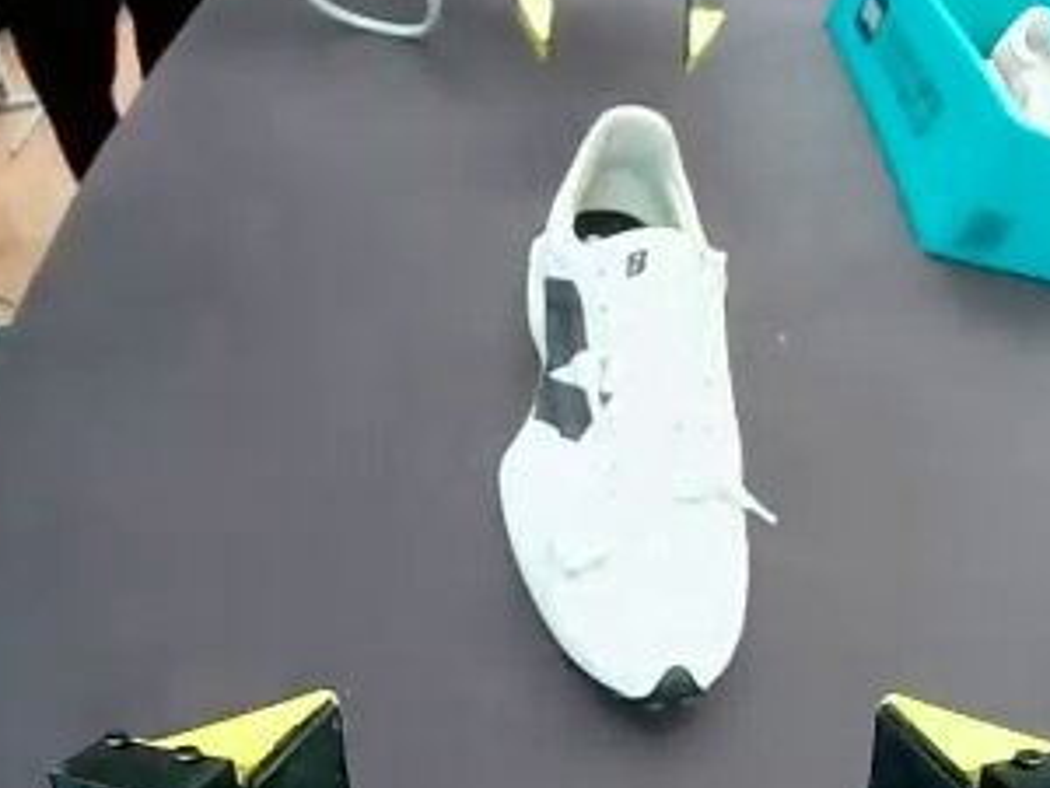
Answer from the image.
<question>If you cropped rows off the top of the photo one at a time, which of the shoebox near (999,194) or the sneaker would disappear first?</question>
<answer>the shoebox</answer>
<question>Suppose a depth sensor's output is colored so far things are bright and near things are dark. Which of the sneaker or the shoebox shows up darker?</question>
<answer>the sneaker</answer>
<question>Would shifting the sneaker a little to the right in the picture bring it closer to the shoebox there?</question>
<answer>yes</answer>
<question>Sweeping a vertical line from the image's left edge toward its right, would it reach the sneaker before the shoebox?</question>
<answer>yes</answer>
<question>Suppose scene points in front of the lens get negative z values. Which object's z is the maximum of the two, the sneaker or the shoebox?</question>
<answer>the sneaker</answer>
